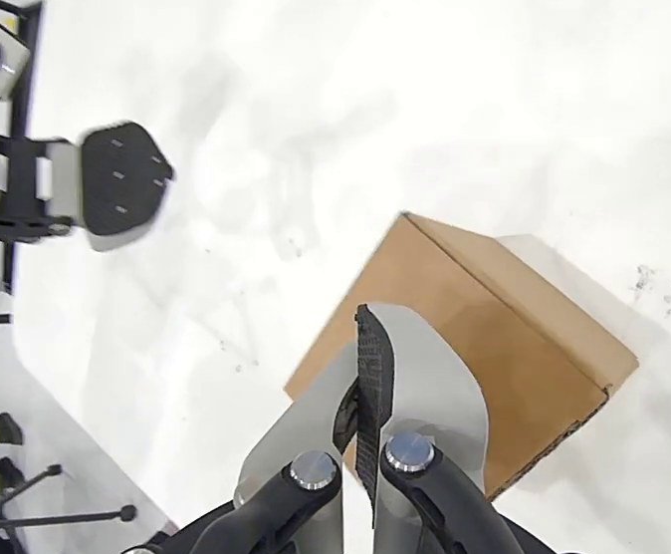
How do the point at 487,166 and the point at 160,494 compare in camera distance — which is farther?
the point at 160,494

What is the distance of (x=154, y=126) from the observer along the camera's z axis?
1.215ft

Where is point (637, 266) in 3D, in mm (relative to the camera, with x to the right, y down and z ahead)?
(115, -4, 176)

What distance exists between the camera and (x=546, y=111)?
200 mm

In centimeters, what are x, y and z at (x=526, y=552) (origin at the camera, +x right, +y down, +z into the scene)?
(2.9, 4.3, 6.9)

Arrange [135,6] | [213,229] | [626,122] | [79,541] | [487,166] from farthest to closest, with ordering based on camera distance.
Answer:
1. [79,541]
2. [135,6]
3. [213,229]
4. [487,166]
5. [626,122]

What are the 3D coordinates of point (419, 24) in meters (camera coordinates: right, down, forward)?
(0.038, -0.122, 0.239)

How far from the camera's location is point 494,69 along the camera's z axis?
21.5 cm

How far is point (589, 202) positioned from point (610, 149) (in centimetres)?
2.2

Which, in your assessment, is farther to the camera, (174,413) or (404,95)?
(174,413)

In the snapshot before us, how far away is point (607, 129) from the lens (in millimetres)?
185

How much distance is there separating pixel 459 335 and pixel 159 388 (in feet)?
0.974

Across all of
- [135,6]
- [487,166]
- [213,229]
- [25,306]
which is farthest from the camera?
[25,306]

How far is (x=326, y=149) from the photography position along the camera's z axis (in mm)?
275

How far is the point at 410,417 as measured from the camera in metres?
0.087

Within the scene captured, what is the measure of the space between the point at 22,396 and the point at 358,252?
94.10 inches

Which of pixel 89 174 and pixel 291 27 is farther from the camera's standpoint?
pixel 291 27

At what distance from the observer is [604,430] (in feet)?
0.591

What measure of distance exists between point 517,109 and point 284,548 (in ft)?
0.652

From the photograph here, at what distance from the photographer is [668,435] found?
16.5 cm

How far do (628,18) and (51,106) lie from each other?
1.599ft

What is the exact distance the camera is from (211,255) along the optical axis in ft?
1.097

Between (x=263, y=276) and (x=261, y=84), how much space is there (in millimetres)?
116
